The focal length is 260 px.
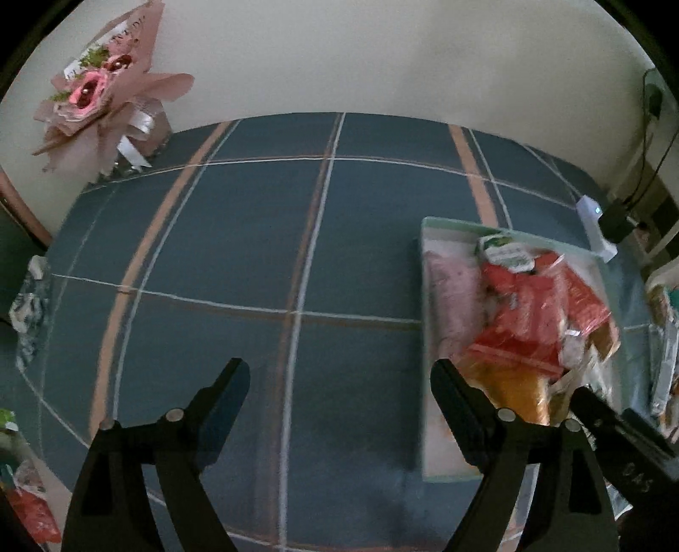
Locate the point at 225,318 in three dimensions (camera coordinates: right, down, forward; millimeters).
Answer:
(-103, 24, 221)

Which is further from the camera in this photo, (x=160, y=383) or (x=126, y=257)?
(x=126, y=257)

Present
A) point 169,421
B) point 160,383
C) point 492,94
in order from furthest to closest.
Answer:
point 492,94 → point 160,383 → point 169,421

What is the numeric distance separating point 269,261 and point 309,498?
0.701 ft

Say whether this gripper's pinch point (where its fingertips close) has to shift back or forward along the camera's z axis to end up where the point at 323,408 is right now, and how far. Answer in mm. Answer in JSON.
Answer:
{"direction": "forward", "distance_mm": 56}

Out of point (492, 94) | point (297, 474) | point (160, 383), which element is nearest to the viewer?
point (297, 474)

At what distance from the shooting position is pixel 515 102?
0.954 feet

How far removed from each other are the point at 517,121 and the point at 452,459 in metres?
0.539

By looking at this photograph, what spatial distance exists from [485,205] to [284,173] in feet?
0.843

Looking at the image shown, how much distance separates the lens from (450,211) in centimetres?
26.9

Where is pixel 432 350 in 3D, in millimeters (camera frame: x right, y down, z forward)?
(70, 44, 183)

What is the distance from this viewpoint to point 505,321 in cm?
14.0

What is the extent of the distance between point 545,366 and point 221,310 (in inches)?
10.47

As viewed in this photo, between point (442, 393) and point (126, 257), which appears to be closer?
point (442, 393)

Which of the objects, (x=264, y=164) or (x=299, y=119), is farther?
(x=299, y=119)

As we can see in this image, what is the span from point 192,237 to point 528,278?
0.335m

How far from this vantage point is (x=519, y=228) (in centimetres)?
26.1

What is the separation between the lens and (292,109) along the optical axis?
379mm

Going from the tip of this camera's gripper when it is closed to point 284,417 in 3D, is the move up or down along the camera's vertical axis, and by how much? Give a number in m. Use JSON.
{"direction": "down", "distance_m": 0.063}

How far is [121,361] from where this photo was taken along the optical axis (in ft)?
0.654

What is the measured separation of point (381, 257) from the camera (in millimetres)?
244

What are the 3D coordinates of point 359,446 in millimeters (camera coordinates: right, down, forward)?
(16, 117, 172)

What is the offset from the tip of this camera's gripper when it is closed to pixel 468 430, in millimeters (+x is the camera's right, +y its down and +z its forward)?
(43, 11, -60)

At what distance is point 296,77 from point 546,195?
1.480 ft

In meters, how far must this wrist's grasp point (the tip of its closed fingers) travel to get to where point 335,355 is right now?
0.077

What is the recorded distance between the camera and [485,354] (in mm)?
146

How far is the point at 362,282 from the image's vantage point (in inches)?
9.18
